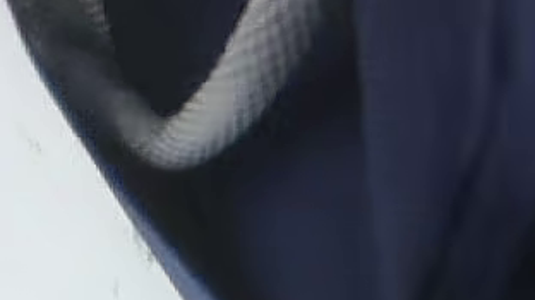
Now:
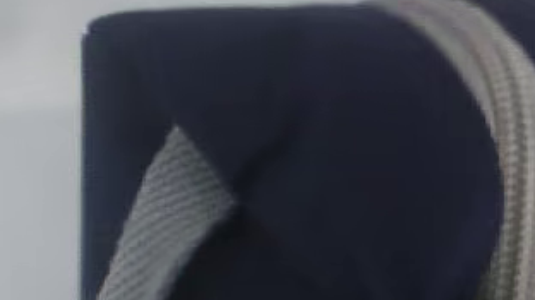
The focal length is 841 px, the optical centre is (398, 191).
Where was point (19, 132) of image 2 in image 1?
out of view
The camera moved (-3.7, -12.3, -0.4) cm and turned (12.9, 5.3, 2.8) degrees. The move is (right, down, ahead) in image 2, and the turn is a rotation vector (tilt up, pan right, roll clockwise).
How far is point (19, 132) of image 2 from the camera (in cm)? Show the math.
In image 1: out of view, so can't triangulate
Depth ~ 36.3 cm
